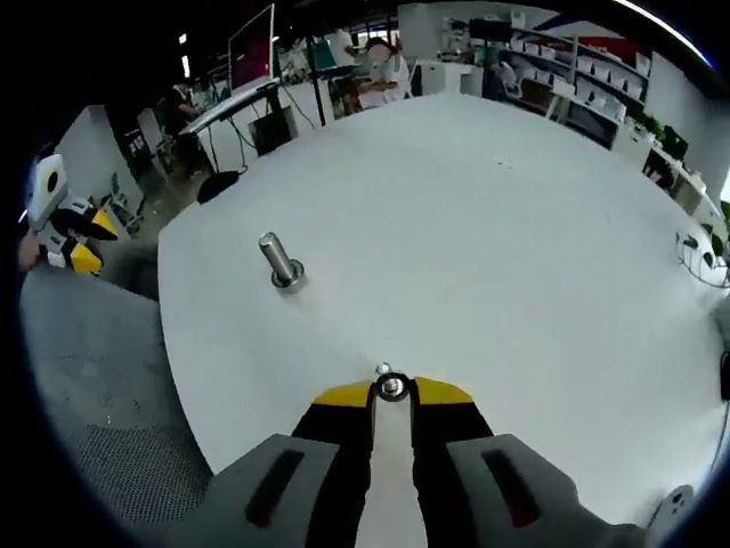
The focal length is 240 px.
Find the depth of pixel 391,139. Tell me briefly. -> Roughly 45.9 centimetres.
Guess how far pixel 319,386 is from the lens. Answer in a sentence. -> The depth is 18.2 centimetres.
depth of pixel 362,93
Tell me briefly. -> Depth: 189.9 centimetres.
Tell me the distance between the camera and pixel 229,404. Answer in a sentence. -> The depth is 17.0 centimetres.
